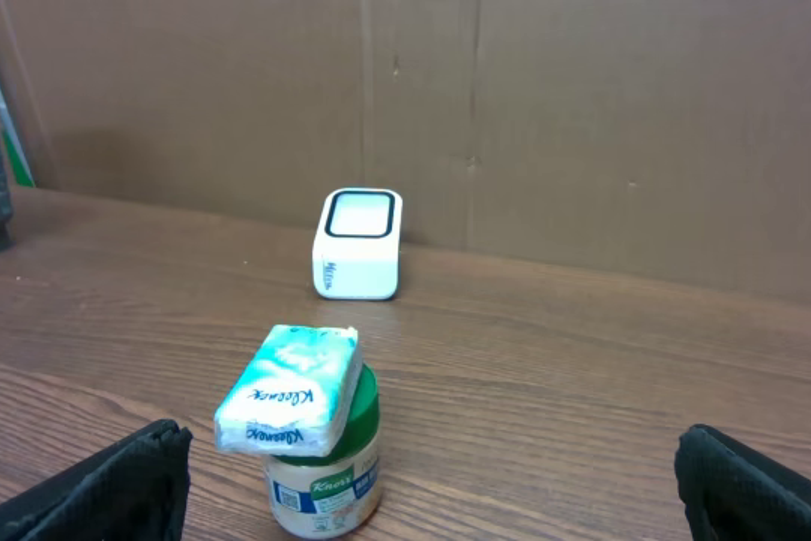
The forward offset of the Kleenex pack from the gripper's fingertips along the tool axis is 0.09 m.
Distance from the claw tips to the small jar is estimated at 0.18 m.
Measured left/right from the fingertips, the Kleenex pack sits 0.07 m to the left.
